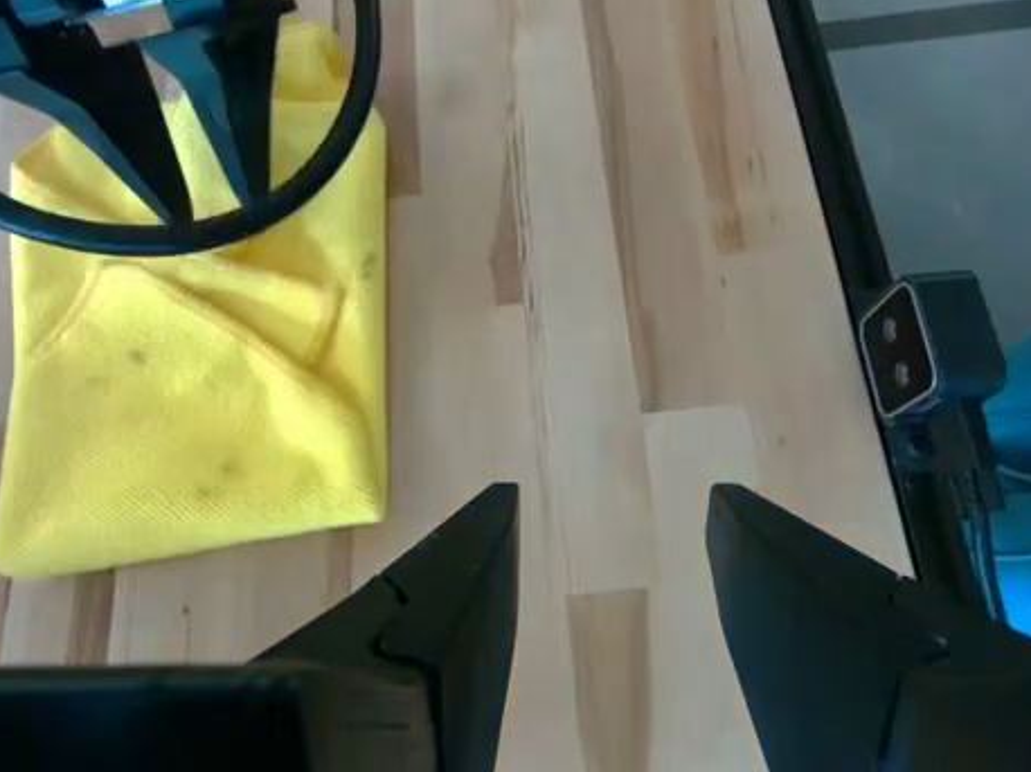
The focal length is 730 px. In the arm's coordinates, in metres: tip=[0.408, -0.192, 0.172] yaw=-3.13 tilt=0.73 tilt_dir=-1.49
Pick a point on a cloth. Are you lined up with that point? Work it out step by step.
Cloth: pixel (196, 442)
Going straight down, the gripper lands at: (617, 619)
Error right in the image ≈ -0.166 m
Error up in the image ≈ 0.068 m
Image right, in the arm's axes = (cos(yaw), sin(yaw)) = (cos(-3.13), sin(-3.13)) = (-1.000, -0.012)
Image up, in the arm's axes = (-sin(yaw), cos(yaw)) = (0.012, -1.000)
Move = error right × image right + error up × image up = -0.166 × (-1.000, -0.012) + 0.068 × (0.012, -1.000) = (0.167, -0.066) m
Target = tip + move = (0.408, -0.192) + (0.167, -0.066) = (0.575, -0.258) m
Length of the move = √(0.167² + (-0.066)²) = 0.180 m
Lined up (within 0.02 m)? 0.180 ≥ 0.02, so no
